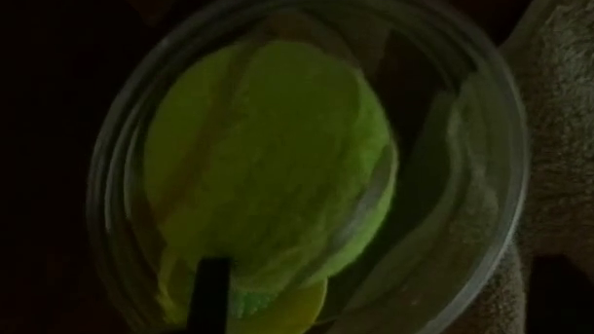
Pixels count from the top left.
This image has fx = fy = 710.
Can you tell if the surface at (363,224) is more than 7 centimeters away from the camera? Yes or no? yes
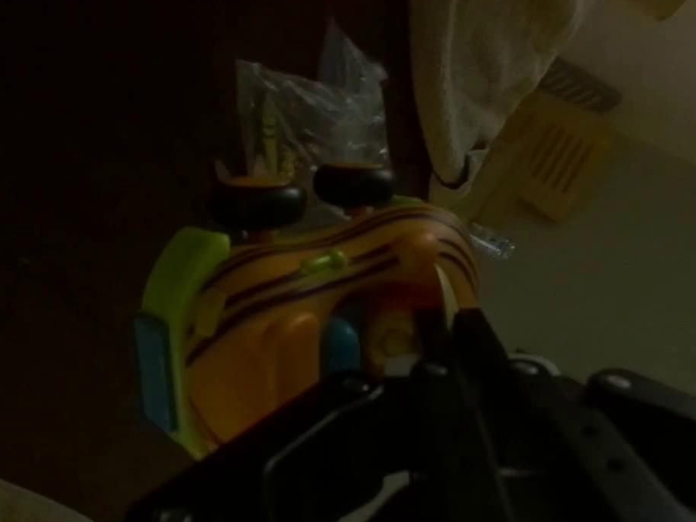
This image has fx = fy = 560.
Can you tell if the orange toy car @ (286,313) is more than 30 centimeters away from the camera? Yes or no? no
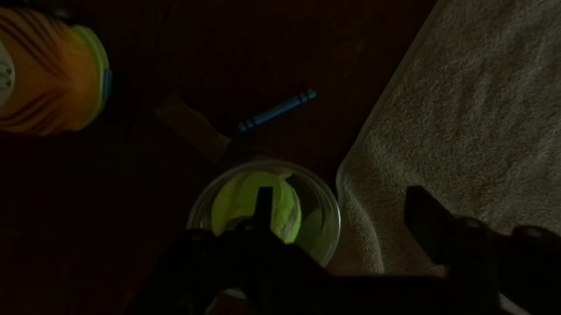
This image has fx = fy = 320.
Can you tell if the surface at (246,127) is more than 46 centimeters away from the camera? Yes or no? no
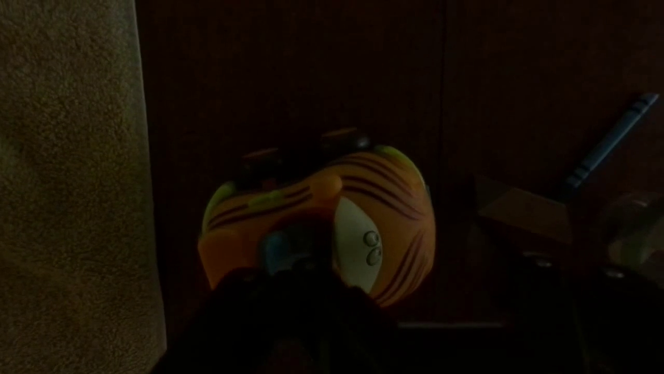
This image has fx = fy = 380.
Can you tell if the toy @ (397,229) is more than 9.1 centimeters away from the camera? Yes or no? yes
